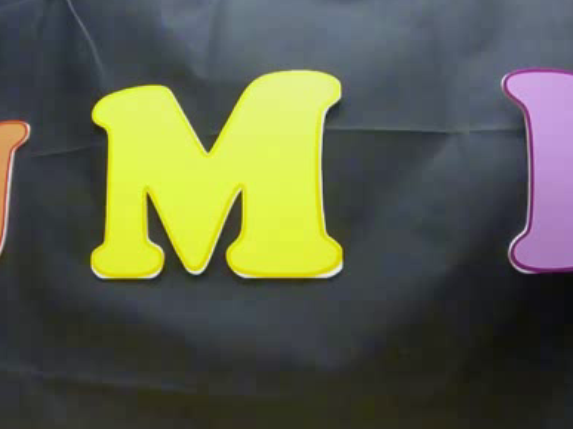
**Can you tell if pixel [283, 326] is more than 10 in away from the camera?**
Yes

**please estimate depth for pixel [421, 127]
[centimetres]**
53.3 cm

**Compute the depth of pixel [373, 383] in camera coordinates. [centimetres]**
51.1 cm

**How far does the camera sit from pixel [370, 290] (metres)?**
0.518 m

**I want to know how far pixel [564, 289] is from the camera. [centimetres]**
49.3 cm

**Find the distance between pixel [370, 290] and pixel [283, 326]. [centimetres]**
11.1 cm

